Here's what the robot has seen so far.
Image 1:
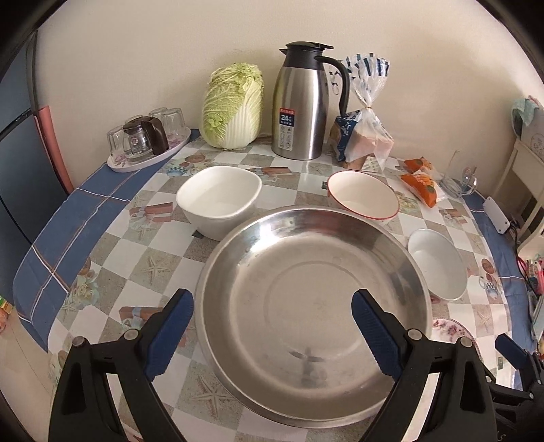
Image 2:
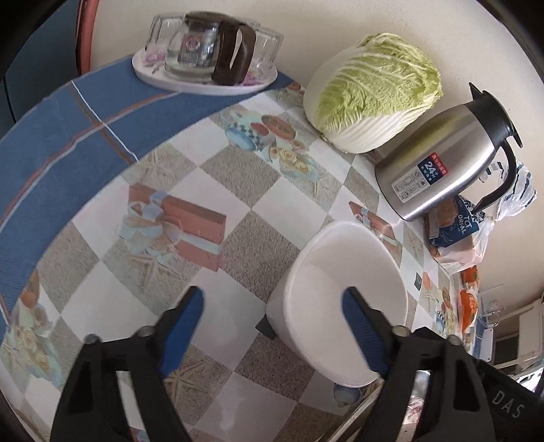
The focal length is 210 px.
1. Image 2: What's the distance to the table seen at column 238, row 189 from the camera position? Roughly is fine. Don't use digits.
One hundred ninety-four millimetres
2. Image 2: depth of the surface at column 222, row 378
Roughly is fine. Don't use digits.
One hundred twenty-six millimetres
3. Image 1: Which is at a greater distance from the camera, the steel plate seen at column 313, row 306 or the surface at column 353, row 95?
The surface at column 353, row 95
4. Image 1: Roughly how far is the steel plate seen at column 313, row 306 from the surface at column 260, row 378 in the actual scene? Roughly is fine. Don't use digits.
Ninety-one millimetres
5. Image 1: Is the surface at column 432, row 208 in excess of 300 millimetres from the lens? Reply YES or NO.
YES
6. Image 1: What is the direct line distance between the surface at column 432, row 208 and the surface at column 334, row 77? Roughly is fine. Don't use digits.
Three hundred sixty millimetres
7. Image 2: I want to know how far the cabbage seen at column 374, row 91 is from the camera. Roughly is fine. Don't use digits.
One hundred eighty-one millimetres
